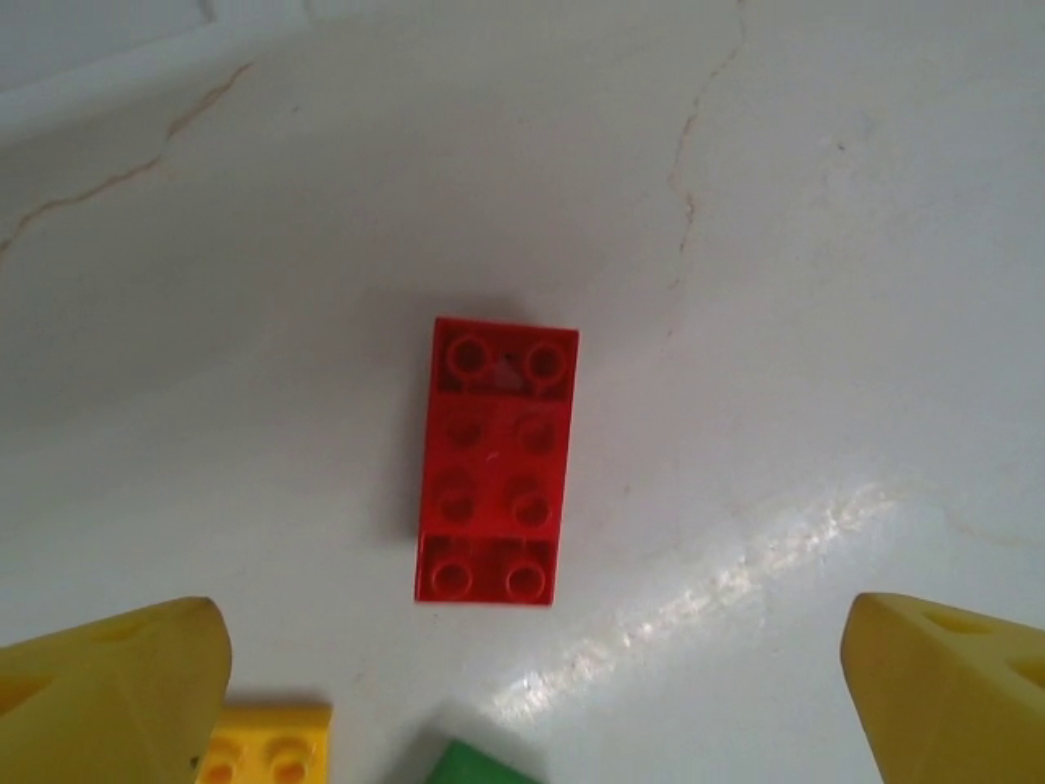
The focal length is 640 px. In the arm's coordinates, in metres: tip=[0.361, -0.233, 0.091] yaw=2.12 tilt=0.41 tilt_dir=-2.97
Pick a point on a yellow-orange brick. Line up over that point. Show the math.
Yellow-orange brick: pixel (262, 752)
Where the gripper would land: (497, 533)
Offset right in the picture ~ -0.056 m
Offset up in the picture ~ -0.054 m
Picture right, in the arm's axes = (cos(yaw), sin(yaw)) = (cos(2.12), sin(2.12)) = (-0.522, 0.853)
Picture up, in the arm's axes = (-sin(yaw), cos(yaw)) = (-0.853, -0.522)
Move = offset right * picture right + offset up * picture up = -0.056 * (-0.522, 0.853) + (-0.054) * (-0.853, -0.522) = (0.075, -0.020) m
New position = tip + move = (0.361, -0.233) + (0.075, -0.020) = (0.436, -0.253) m
Distance to move = sqrt(0.075**2 + (-0.020)**2) = 0.078 m
Already lined up (within 0.02 m)? 0.078 >= 0.02, so no
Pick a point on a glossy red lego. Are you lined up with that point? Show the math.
Glossy red lego: pixel (495, 463)
Where the gripper would land: (497, 533)
Offset right in the picture ~ -0.001 m
Offset up in the picture ~ 0.016 m
Picture right, in the arm's axes = (cos(yaw), sin(yaw)) = (cos(2.12), sin(2.12)) = (-0.522, 0.853)
Picture up, in the arm's axes = (-sin(yaw), cos(yaw)) = (-0.853, -0.522)
Move = offset right * picture right + offset up * picture up = -0.001 * (-0.522, 0.853) + 0.016 * (-0.853, -0.522) = (-0.013, -0.009) m
New position = tip + move = (0.361, -0.233) + (-0.013, -0.009) = (0.348, -0.242) m
Distance to move = sqrt((-0.013)**2 + (-0.009)**2) = 0.016 m
Lined up (within 0.02 m)? 0.016 < 0.02, so yes
